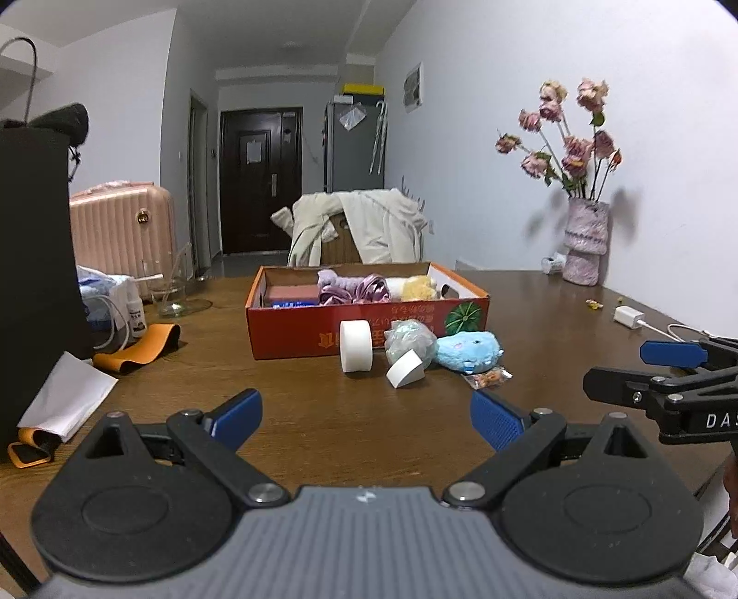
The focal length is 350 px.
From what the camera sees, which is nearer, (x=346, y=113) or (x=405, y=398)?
(x=405, y=398)

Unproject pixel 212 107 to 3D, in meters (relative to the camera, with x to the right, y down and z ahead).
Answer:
(-2.065, -2.662, 3.655)

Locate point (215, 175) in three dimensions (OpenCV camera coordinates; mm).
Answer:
(-2111, -1829, 4183)

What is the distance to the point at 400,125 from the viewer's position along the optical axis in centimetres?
255.6

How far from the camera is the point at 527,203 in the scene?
117.9cm

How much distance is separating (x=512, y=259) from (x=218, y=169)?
4.357 m

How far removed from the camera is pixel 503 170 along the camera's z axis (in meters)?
1.304

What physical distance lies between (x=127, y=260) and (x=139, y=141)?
2.459 metres

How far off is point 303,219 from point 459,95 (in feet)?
3.718

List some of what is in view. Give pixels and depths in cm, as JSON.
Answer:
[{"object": "white foam roll", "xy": [356, 346], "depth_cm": 37.6}]

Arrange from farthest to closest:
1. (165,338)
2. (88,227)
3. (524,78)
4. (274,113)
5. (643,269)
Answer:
(274,113) > (524,78) > (643,269) > (88,227) > (165,338)

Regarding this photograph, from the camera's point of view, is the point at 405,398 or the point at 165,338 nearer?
the point at 405,398

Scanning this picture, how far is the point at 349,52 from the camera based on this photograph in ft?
10.209

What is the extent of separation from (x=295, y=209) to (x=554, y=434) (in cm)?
134.9

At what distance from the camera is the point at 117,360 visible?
358 millimetres

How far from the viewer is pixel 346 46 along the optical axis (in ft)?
10.268

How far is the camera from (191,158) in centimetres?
328.1

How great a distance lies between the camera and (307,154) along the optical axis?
4.466 metres
